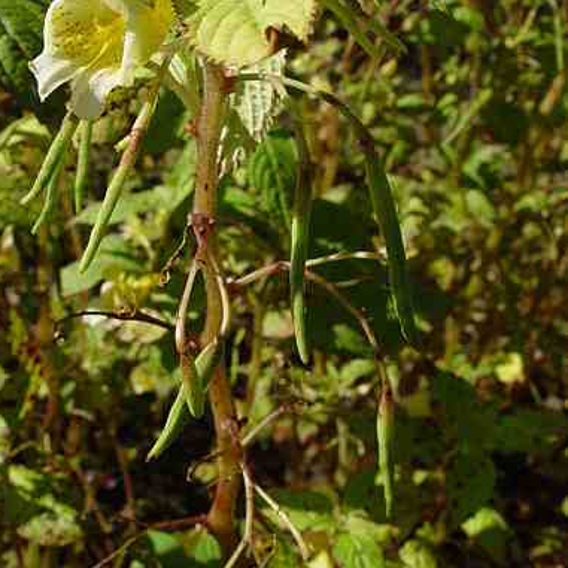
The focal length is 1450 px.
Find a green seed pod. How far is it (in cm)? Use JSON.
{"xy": [301, 243], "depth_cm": 22.5}
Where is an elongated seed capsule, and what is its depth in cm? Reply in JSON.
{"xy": [374, 193], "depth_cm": 22.1}
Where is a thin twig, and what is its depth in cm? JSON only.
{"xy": [120, 316], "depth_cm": 25.0}
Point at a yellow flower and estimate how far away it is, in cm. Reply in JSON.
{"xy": [100, 6], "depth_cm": 22.9}
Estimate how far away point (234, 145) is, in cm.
24.9
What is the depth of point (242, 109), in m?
0.245
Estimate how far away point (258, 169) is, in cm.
33.1
